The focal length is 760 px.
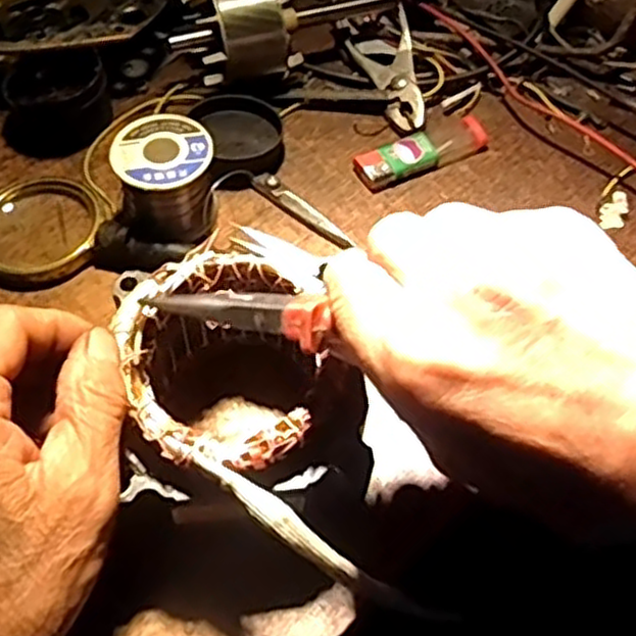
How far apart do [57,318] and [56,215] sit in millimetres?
147

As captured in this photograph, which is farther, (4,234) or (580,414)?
(4,234)

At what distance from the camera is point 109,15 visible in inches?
17.81

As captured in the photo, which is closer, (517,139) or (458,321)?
(458,321)

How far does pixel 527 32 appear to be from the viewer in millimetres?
493

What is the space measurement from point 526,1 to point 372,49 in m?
0.125

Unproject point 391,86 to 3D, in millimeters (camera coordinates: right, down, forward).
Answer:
(46, -149, 469)

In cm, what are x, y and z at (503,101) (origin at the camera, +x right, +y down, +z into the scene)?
(11.9, -14.2, 47.8)

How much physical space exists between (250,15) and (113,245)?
6.21 inches

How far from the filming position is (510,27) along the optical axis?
49.0 centimetres

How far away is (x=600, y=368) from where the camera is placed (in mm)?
210

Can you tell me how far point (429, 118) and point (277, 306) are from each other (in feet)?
0.817

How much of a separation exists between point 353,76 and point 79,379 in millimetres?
296

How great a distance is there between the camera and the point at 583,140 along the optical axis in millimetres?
459

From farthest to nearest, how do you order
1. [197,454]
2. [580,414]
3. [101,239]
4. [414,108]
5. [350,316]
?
[414,108] → [101,239] → [197,454] → [350,316] → [580,414]

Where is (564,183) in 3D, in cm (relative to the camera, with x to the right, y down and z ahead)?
(14.5, -8.2, 44.5)

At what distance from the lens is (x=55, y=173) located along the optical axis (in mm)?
439

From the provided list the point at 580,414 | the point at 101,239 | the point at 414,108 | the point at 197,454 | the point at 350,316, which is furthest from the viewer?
the point at 414,108

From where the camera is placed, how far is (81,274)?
1.319 feet

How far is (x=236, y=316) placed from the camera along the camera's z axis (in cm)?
27.7

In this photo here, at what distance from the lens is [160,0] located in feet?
1.507

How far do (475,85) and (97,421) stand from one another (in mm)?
332

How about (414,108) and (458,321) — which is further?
(414,108)
